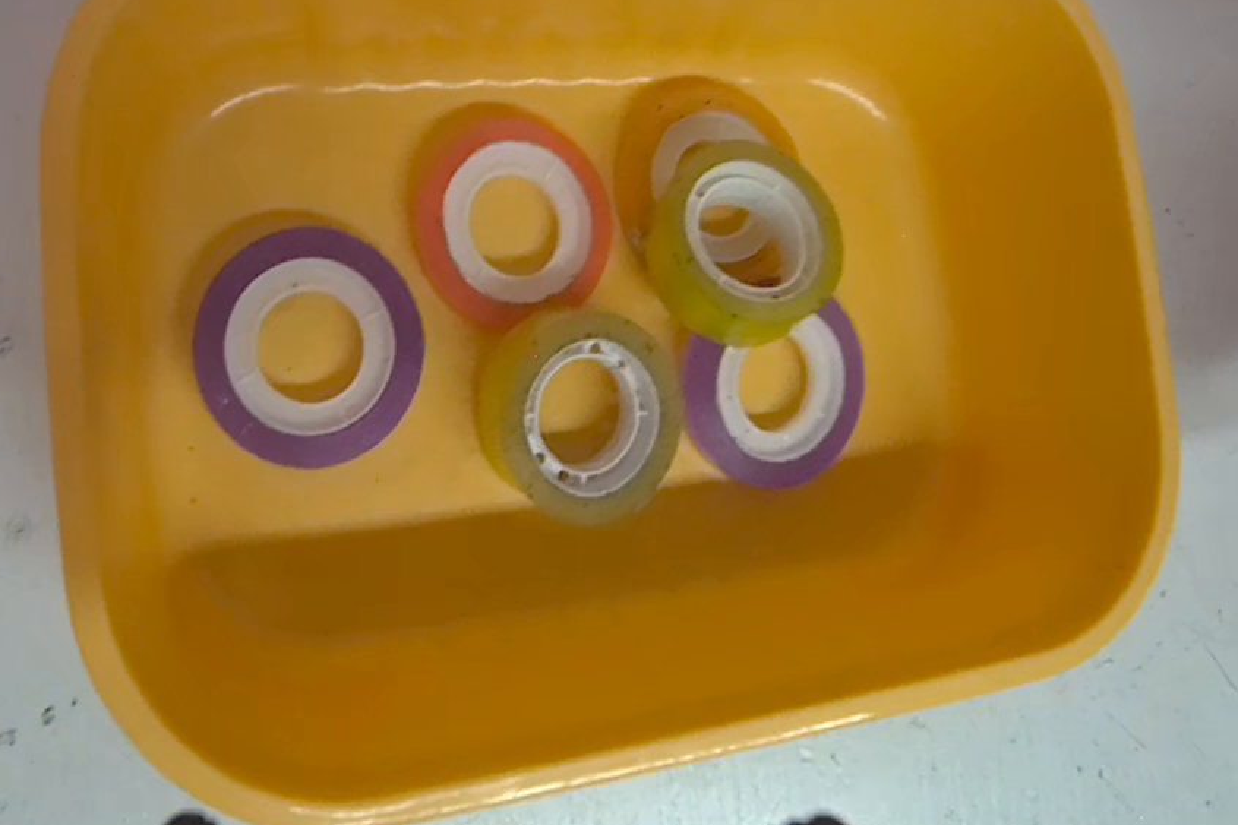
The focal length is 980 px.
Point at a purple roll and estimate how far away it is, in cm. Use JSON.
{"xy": [302, 262], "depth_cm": 24.2}
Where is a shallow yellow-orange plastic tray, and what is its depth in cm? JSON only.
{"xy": [369, 651], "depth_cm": 23.7}
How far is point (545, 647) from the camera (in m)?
0.24
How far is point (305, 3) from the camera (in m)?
0.23
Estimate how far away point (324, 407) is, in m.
0.24
